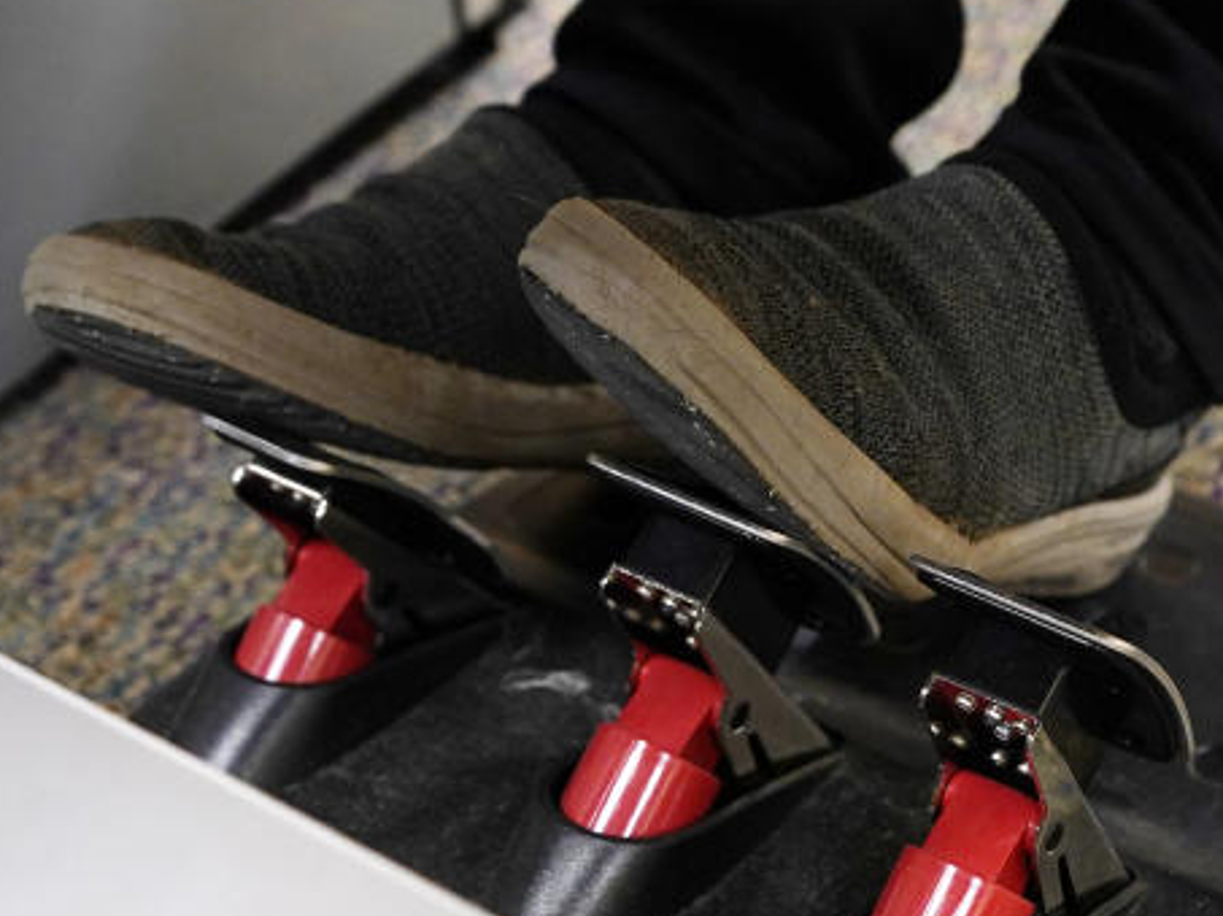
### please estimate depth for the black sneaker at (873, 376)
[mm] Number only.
1115

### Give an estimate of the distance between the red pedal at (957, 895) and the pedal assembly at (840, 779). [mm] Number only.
121

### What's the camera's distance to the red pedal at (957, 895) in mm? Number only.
1111

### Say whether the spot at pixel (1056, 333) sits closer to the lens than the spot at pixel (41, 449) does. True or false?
true

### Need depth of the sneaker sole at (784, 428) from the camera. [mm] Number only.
1080

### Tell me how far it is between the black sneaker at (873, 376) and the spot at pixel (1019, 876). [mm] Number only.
152

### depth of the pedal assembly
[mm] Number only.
1225

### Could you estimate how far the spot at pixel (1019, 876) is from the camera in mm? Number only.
1125

